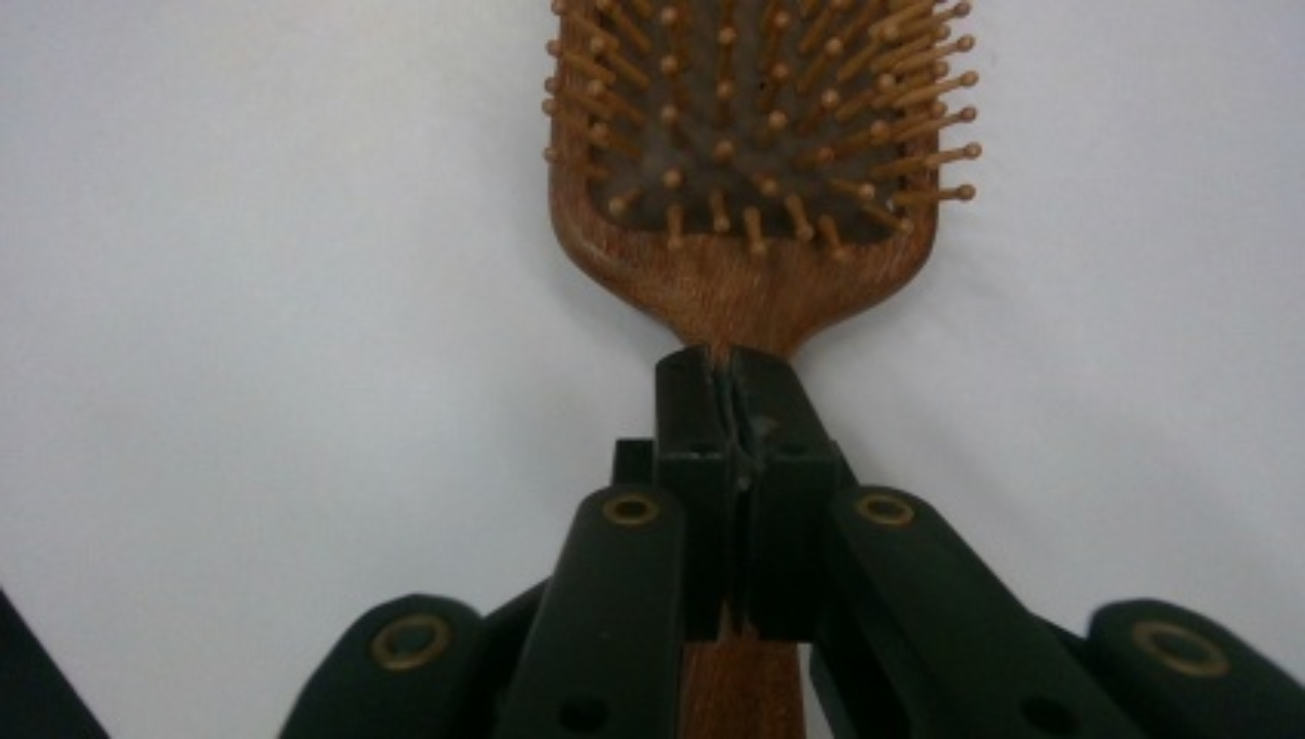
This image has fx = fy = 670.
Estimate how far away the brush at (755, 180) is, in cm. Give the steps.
True size ≈ 6.7 cm
Endpoints: (552, 180), (937, 180)
Apparent size = 937 - 552 = 385 px
Depth = focal length * true size / apparent size = 670 * 6.7 / 385 = 11.7 cm
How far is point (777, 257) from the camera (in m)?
0.116
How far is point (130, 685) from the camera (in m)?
0.129
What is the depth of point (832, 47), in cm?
11.0
